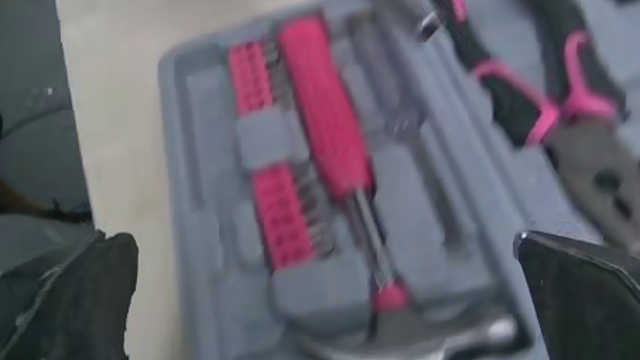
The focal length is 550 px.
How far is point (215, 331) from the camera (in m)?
0.20
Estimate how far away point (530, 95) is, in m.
0.21
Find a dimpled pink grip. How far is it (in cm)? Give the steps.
Location: (329, 116)
Endpoints: (303, 114), (349, 101)
Size in pixels = sqrt((349 - 303)**2 + (114 - 101)**2) = 48 px
True size ~ 2.1 cm
Distance from the camera = focal length * true size / size in pixels = 550 * 2.1 / 48 = 24.1 cm
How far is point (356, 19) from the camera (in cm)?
26.3
